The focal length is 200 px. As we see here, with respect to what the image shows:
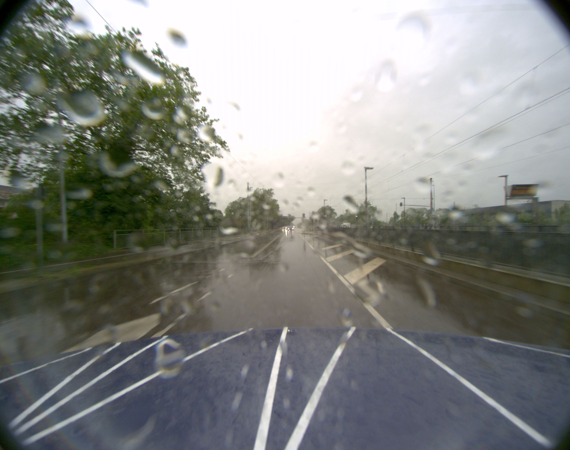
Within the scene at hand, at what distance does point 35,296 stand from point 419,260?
11579 millimetres

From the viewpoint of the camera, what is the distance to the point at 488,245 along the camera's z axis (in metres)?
4.52

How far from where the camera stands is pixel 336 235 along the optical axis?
20.2 m

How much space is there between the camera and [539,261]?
3641mm

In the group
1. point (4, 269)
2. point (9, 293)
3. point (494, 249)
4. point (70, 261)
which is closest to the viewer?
point (494, 249)

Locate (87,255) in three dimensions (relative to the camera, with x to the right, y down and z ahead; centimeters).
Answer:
(-1055, 150, 1062)

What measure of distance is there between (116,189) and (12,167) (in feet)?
21.8

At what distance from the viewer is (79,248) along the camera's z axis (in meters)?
10.7

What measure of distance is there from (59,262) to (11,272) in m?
1.47

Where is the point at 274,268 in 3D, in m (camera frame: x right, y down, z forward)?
(-0.46, 1.61, 7.75)

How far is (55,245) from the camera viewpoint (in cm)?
1014

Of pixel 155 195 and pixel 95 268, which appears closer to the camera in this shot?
pixel 95 268

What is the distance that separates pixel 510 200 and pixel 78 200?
27.7m

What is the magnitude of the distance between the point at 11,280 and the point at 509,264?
16133 millimetres

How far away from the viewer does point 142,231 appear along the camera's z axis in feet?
47.3

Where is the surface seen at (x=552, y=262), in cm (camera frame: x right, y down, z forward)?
(458, 61, 345)

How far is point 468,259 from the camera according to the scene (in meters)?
5.01

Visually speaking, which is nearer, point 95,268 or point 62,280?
point 62,280

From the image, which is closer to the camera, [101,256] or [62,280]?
[62,280]

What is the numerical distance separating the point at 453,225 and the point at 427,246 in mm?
18370

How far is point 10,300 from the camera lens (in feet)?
16.6

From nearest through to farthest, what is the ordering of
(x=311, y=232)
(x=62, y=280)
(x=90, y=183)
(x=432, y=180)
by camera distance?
1. (x=62, y=280)
2. (x=90, y=183)
3. (x=311, y=232)
4. (x=432, y=180)

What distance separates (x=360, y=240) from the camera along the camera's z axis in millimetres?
13211
